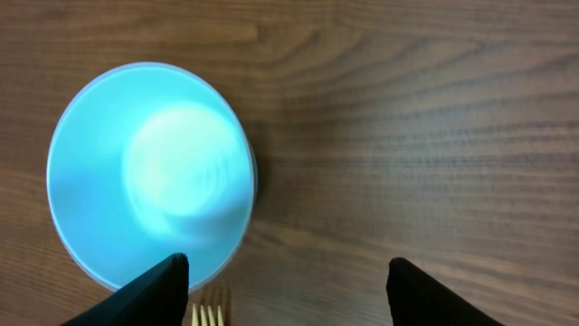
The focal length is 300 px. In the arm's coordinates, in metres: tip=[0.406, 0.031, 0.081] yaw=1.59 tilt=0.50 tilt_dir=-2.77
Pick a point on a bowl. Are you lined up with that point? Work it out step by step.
Bowl: at (151, 172)
Going straight down, the gripper lands at: (315, 220)
Offset right in the image: about -0.109 m
Offset up in the image: about 0.029 m
Image right, in the arm's axes = (cos(yaw), sin(yaw)) = (cos(1.59), sin(1.59)) = (-0.019, 1.000)
Image up, in the arm's axes = (-sin(yaw), cos(yaw)) = (-1.000, -0.019)
Move = offset right * image right + offset up * image up = -0.109 * (-0.019, 1.000) + 0.029 * (-1.000, -0.019) = (-0.027, -0.110) m
Target = tip + move = (0.406, 0.031) + (-0.027, -0.110) = (0.379, -0.079) m
Length of the move = sqrt((-0.027)^2 + (-0.110)^2) = 0.113 m
Lined up (within 0.02 m)? 0.113 >= 0.02, so no
